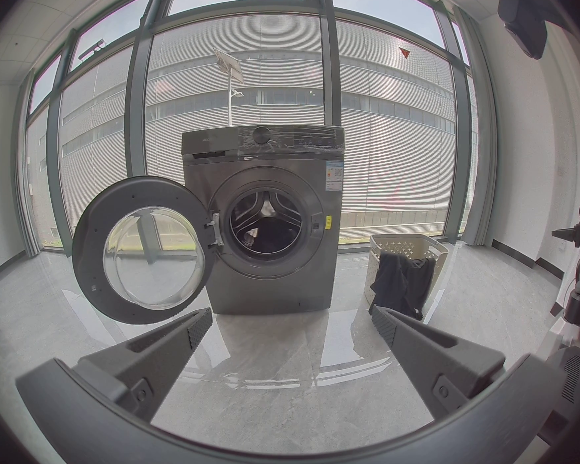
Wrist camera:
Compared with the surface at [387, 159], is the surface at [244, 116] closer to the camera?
Yes.
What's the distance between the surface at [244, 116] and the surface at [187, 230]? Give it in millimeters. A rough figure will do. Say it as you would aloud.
Nine hundred seventy-five millimetres.
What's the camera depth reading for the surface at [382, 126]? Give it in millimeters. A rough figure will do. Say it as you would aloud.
One thousand one hundred twenty-two millimetres.
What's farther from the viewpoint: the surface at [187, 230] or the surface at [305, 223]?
The surface at [305, 223].
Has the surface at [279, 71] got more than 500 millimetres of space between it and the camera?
Yes.
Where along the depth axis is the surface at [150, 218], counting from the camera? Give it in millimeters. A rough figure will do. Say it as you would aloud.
Three hundred ninety-two millimetres.
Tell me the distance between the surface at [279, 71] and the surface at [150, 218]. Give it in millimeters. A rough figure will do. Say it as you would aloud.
One thousand two hundred eighty-six millimetres.
